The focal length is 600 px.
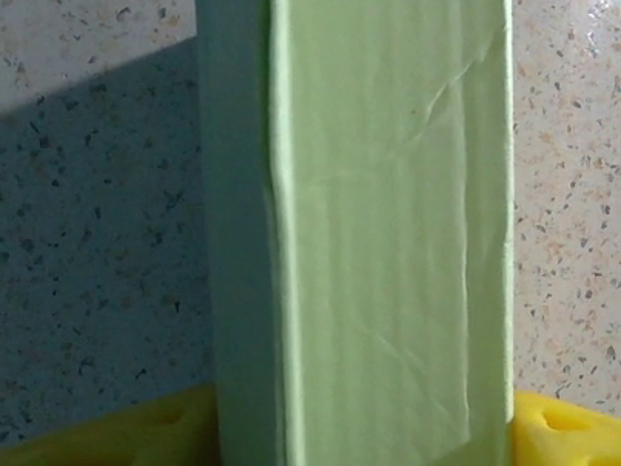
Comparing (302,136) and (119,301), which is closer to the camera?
(302,136)

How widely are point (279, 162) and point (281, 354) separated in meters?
0.02

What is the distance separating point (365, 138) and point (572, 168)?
0.433 ft

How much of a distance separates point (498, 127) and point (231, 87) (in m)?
0.03

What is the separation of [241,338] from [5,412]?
13.2 centimetres

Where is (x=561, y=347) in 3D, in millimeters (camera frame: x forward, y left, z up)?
(184, -79, -36)

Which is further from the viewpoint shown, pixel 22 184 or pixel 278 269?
pixel 22 184

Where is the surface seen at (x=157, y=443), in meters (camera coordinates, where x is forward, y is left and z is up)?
(0.074, 0.018, -0.025)

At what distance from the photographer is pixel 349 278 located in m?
0.07

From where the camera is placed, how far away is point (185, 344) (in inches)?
6.99

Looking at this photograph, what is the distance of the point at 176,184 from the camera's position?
0.17 meters

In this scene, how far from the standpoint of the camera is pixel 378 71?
2.74 inches

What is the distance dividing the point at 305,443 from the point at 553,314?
135 mm

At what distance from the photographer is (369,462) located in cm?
7.3

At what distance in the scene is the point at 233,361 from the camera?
0.258ft

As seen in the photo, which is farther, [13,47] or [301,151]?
[13,47]

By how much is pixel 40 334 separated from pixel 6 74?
72 mm

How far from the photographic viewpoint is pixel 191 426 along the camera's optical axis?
0.257 feet

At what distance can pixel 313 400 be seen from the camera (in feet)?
0.23

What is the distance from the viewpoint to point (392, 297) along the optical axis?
71 mm

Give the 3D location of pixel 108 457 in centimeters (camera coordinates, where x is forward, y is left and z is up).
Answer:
(7.3, 2.4, -2.6)
